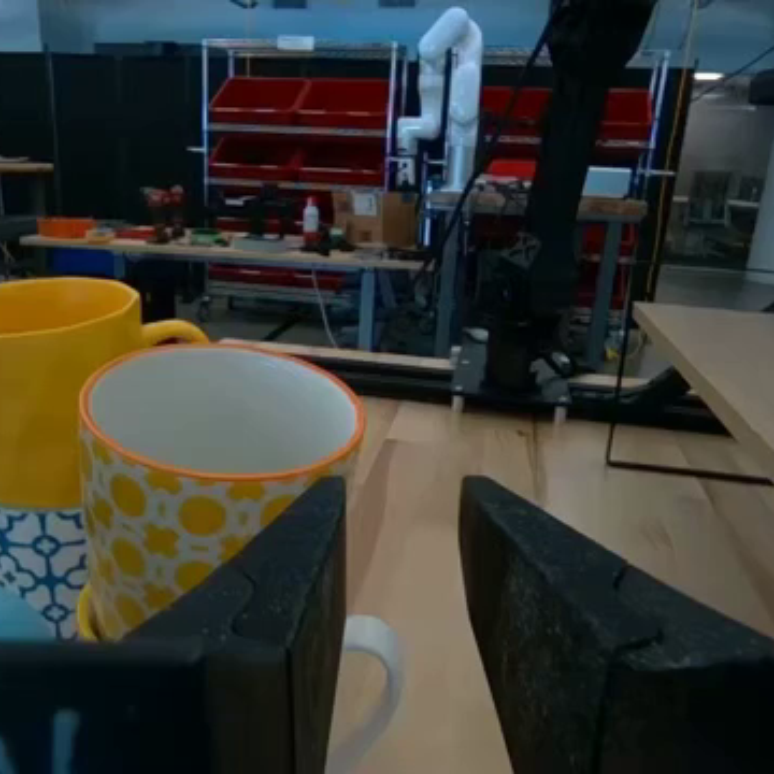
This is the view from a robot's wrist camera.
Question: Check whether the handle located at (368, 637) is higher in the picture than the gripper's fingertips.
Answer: No.

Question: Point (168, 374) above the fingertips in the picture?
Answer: Yes.

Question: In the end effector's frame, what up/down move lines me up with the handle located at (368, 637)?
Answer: You'd move 10.5 cm down.

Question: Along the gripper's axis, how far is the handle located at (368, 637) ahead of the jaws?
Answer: 10.0 cm along the approach axis.

